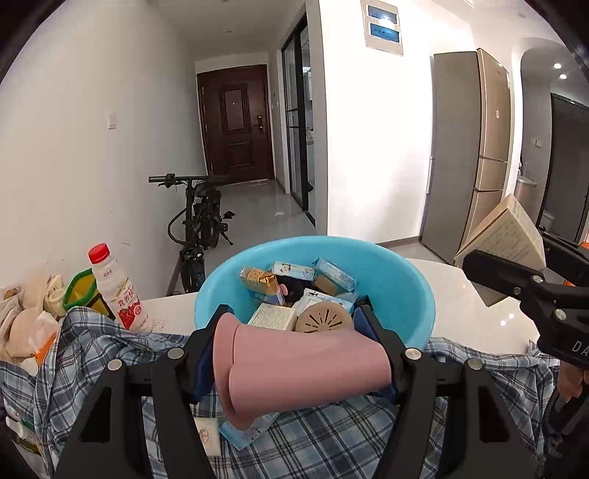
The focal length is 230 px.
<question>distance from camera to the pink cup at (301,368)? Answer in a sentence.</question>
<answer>The pink cup at (301,368) has a depth from the camera of 7.7 cm.</answer>
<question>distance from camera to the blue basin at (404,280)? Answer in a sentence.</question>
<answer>The blue basin at (404,280) has a depth from the camera of 30.0 cm.</answer>
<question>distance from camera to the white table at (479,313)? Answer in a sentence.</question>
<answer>The white table at (479,313) has a depth from the camera of 32.2 cm.</answer>
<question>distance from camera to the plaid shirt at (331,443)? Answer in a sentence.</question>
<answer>The plaid shirt at (331,443) has a depth from the camera of 20.0 cm.</answer>
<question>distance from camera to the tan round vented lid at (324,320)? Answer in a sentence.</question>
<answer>The tan round vented lid at (324,320) has a depth from the camera of 29.7 cm.</answer>
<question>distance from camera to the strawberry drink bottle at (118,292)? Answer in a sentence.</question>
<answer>The strawberry drink bottle at (118,292) has a depth from the camera of 27.9 cm.</answer>
